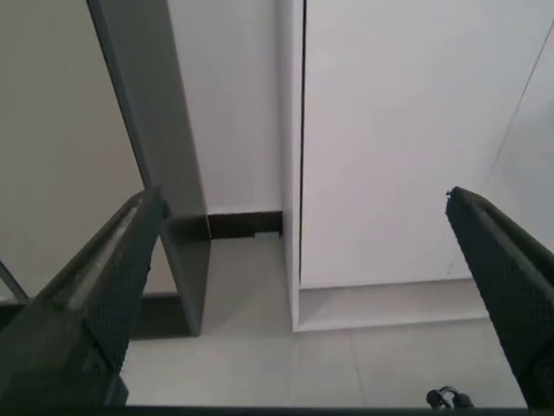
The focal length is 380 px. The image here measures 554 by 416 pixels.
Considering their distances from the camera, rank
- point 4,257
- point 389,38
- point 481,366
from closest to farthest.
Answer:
1. point 389,38
2. point 4,257
3. point 481,366

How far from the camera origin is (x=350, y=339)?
30.68 inches

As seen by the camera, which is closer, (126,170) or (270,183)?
(126,170)

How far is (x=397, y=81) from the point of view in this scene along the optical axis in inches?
17.63

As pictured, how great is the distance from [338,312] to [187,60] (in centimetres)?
58.4

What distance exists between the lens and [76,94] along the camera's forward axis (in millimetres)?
420

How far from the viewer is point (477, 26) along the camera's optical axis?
41.4cm

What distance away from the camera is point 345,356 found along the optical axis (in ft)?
2.47

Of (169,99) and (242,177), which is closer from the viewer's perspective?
(169,99)

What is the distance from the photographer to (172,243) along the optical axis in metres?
0.60

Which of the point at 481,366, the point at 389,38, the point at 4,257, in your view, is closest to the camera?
the point at 389,38

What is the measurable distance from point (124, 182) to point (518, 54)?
514 millimetres

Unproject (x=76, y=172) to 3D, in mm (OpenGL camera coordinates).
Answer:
(-260, 46, -489)

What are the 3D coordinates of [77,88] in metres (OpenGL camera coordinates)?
(-0.220, 0.132, -0.416)

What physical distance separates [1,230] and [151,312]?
30.7 cm

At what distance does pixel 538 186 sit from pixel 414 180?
0.21 meters

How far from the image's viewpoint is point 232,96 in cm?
75.6

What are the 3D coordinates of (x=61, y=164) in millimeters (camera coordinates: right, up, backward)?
(-275, 55, -479)

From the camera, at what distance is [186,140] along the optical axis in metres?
0.74

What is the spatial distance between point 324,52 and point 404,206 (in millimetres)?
277

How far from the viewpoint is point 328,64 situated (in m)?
0.42

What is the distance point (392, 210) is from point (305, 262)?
0.17m
